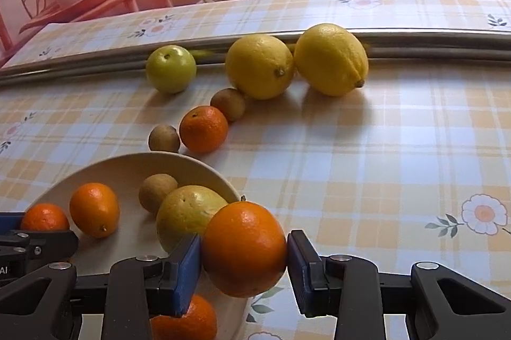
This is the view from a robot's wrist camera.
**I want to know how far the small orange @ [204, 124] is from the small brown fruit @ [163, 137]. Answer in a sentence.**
The small orange @ [204, 124] and the small brown fruit @ [163, 137] are 3.7 cm apart.

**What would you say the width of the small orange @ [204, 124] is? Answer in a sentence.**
To fit around the small orange @ [204, 124], the fingers should spread 3.7 cm.

